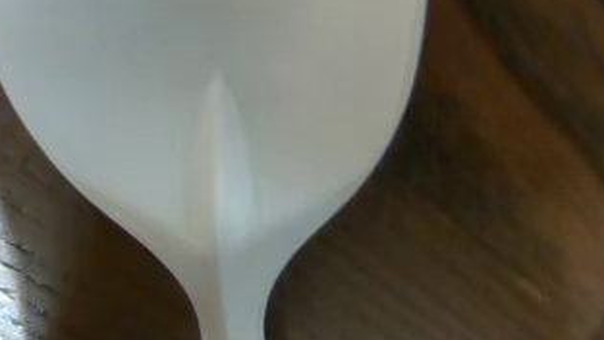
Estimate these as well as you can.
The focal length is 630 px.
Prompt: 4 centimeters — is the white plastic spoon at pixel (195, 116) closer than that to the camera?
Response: No.

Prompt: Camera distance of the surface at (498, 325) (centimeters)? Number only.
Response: 8.4

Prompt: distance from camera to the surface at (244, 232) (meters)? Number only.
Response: 0.068

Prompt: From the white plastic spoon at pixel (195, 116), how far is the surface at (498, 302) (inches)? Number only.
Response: 1.9

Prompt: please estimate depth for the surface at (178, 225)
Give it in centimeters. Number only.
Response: 6.7

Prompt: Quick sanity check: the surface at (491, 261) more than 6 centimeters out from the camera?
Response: Yes.

